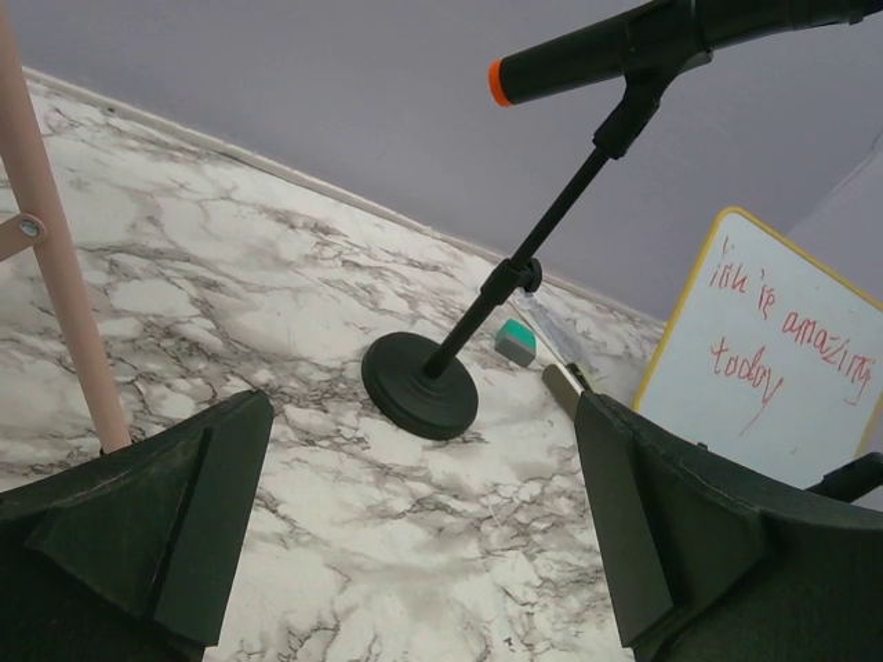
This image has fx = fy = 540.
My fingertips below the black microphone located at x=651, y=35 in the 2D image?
Yes.

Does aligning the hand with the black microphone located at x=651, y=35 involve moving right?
Yes.

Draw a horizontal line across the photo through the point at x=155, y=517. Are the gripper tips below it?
No.

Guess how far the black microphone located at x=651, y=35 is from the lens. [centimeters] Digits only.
30.9

